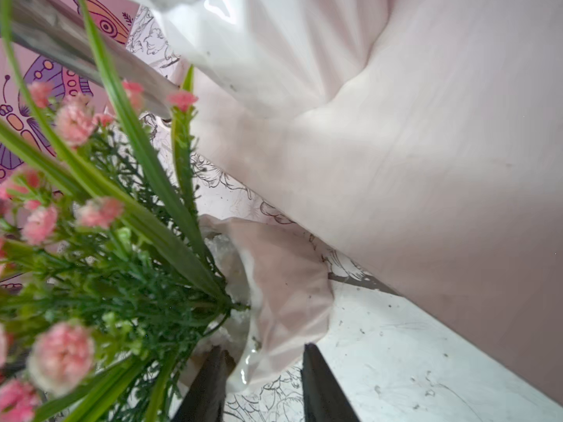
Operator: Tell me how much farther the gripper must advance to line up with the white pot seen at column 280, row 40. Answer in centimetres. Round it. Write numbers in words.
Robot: five centimetres
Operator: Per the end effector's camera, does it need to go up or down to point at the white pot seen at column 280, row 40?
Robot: up
